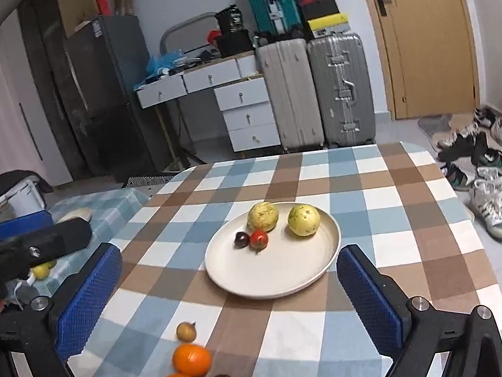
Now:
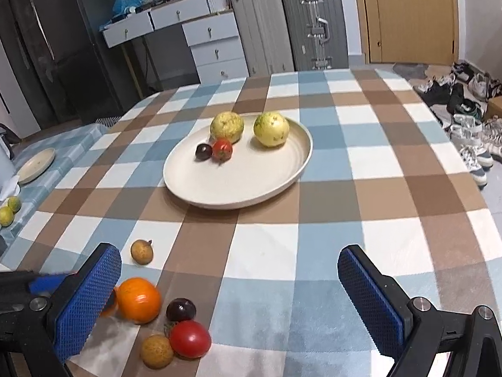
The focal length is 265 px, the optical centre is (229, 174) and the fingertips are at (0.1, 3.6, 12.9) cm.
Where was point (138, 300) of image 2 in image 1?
[189, 358]
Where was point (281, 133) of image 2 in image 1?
[312, 226]
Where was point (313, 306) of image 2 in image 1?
out of view
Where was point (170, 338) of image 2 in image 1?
out of view
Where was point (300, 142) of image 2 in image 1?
[330, 231]
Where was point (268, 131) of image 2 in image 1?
[301, 224]
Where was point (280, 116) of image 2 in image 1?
[312, 209]
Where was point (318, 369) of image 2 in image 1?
out of view
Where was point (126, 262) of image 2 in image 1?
[171, 339]
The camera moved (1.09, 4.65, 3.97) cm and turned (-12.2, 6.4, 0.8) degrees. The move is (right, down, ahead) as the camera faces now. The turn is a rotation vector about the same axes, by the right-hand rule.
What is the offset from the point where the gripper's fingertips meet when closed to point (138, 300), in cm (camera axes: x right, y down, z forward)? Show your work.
Match in image 1: (189, 358)
Lens distortion: too large to triangulate
Depth by eye ≈ 19.0 cm
Right of the camera ≈ -7.5 cm
Down from the camera ≈ 10.2 cm
From the fingertips = (right, down, depth) − fingertips = (-7.5, 10.2, 19.0) − (0.1, 3.6, 12.9) = (-7.6, 6.6, 6.1) cm
If I closed now, would that point be between the fingertips? no
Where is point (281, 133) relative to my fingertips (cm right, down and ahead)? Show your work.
Match in image 1: (312, 226)
Lens distortion: too large to triangulate
Depth by eye ≈ 34.0 cm
Right of the camera ≈ 6.8 cm
Down from the camera ≈ -5.4 cm
From the fingertips = (right, down, depth) − fingertips = (6.8, -5.4, 34.0) − (0.1, 3.6, 12.9) = (6.7, -9.0, 21.1) cm
If I closed now, would that point be between the fingertips? no
